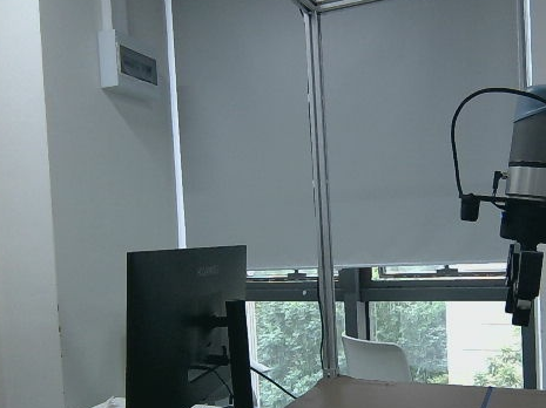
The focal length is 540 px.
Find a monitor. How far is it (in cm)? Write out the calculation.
Position in the image: (188, 345)
Opposite edges: (182, 249), (189, 407)
Size in the image = √((189 - 182)² + (407 - 249)²) = 158 px
True size ≈ 30.9 cm
Depth = focal length · true size / size in the image = 540 · 30.9 / 158 = 105.6 cm
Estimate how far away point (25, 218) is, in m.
2.089
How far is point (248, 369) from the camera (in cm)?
114.0
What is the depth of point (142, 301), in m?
0.906
